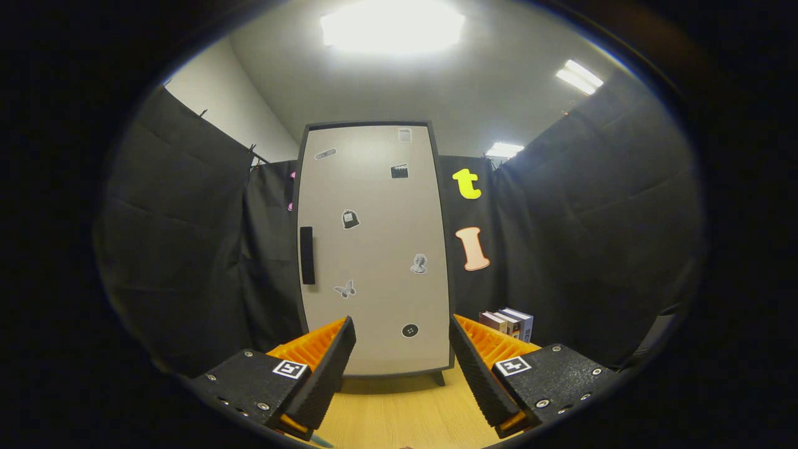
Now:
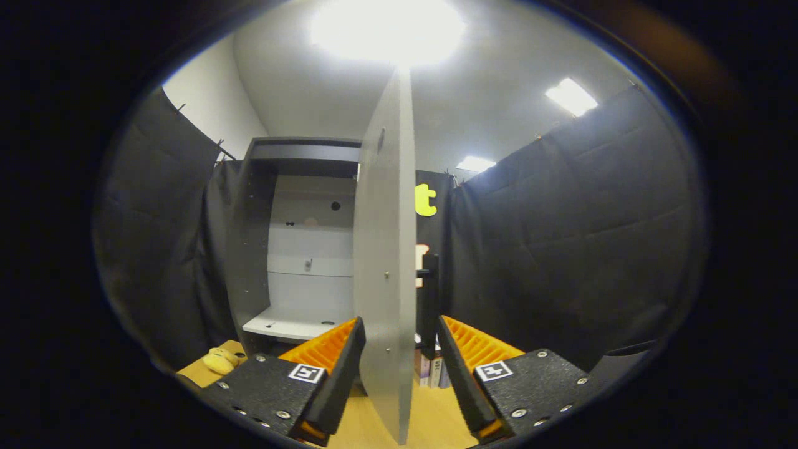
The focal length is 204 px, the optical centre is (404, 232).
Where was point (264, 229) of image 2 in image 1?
hidden
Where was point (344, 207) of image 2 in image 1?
hidden
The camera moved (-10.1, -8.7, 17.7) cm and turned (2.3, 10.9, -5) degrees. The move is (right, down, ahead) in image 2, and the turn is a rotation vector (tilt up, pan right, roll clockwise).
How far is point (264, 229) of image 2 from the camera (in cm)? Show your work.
Match in image 1: hidden, so can't triangulate
Depth by eye ≈ 60.7 cm
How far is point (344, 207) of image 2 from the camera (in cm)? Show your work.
Match in image 1: hidden, so can't triangulate
Depth by eye ≈ 77.1 cm
